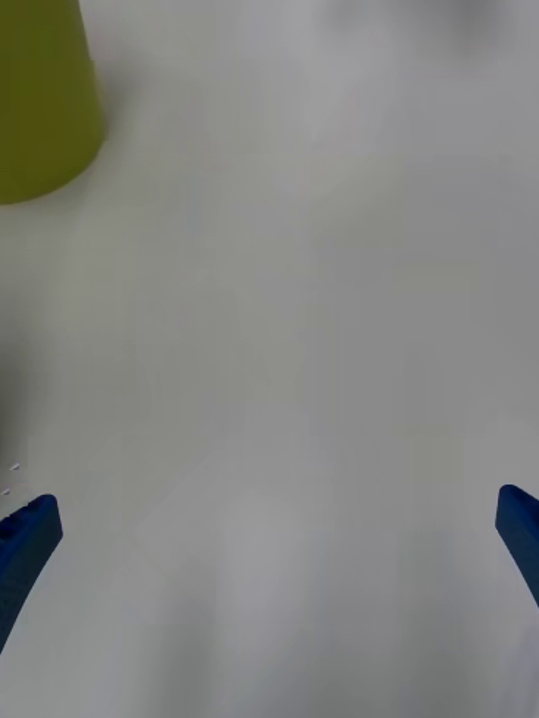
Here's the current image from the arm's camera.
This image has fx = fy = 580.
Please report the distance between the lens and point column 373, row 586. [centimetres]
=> 32.3 cm.
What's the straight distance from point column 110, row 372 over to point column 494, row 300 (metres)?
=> 0.274 m.
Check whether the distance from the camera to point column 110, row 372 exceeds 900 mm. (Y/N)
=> N.
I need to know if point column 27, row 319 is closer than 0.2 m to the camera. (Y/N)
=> N.
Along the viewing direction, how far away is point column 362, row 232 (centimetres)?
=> 44.1 cm.
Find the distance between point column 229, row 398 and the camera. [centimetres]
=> 38.0 cm.
